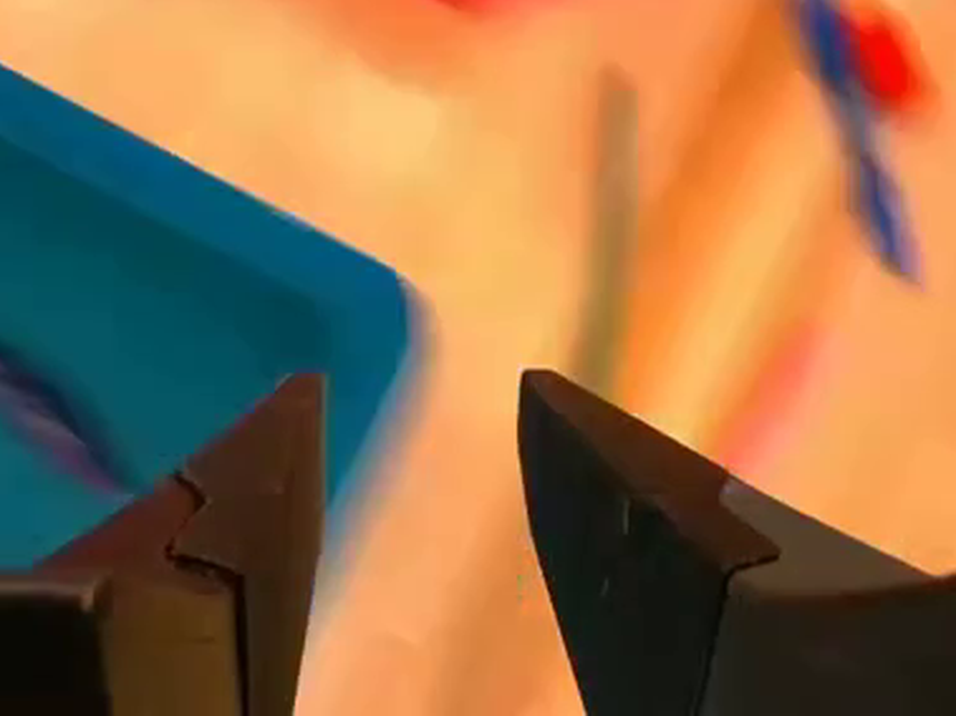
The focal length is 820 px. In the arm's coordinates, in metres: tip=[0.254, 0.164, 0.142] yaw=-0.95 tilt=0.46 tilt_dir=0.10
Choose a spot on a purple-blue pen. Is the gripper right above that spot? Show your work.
Purple-blue pen: at (11, 389)
Going straight down, the gripper lands at: (275, 352)
Offset right in the image ≈ -0.080 m
Offset up in the image ≈ -0.010 m
Image right, in the arm's axes = (cos(yaw), sin(yaw)) = (cos(-0.95), sin(-0.95)) = (0.582, -0.813)
Image up, in the arm's axes = (-sin(yaw), cos(yaw)) = (0.813, 0.582)
Move = offset right × image right + offset up × image up = -0.080 × (0.582, -0.813) + (-0.010) × (0.813, 0.582) = (-0.055, 0.059) m
New position = tip + move = (0.254, 0.164) + (-0.055, 0.059) = (0.199, 0.223) m
Length of the move = √((-0.055)² + 0.059²) = 0.081 m
Lined up (within 0.02 m)? 0.081 ≥ 0.02, so no
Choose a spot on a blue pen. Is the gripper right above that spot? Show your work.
Blue pen: at (823, 34)
Going straight down, the gripper lands at: (275, 352)
Offset right in the image ≈ 0.215 m
Offset up in the image ≈ 0.123 m
Image right, in the arm's axes = (cos(yaw), sin(yaw)) = (cos(-0.95), sin(-0.95)) = (0.582, -0.813)
Image up, in the arm's axes = (-sin(yaw), cos(yaw)) = (0.813, 0.582)
Move = offset right × image right + offset up × image up = 0.215 × (0.582, -0.813) + 0.123 × (0.813, 0.582) = (0.225, -0.103) m
New position = tip + move = (0.254, 0.164) + (0.225, -0.103) = (0.479, 0.061) m
Length of the move = √(0.225² + (-0.103)²) = 0.247 m
Lined up (within 0.02 m)? 0.247 ≥ 0.02, so no
